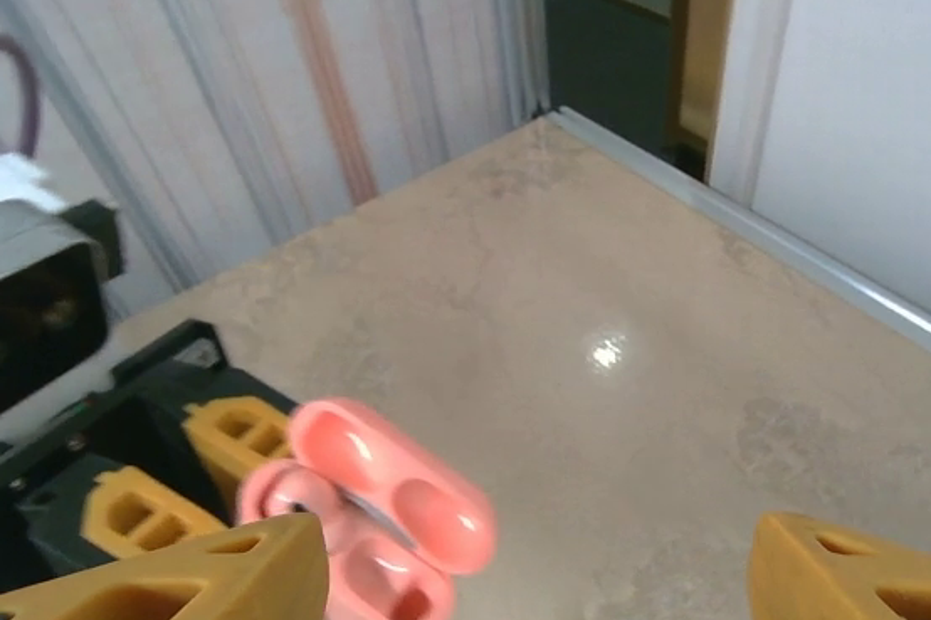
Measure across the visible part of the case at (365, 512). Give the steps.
True span ≈ 6.2 cm
Opposite edges: (284, 426), (454, 607)
Apparent span = √((454 − 284)² + (607 − 426)²) = 248 px
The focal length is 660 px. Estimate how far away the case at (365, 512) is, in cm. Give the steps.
Depth = focal length × true span ÷ apparent span = 660 × 6.2 ÷ 248 = 16.5 cm
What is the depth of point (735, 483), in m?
0.470
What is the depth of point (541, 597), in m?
0.426
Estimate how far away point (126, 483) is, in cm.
17.1
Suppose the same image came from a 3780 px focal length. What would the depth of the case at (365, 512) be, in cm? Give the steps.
Depth = focal length × true span ÷ apparent span = 3780 × 6.2 ÷ 248 = 94.5 cm
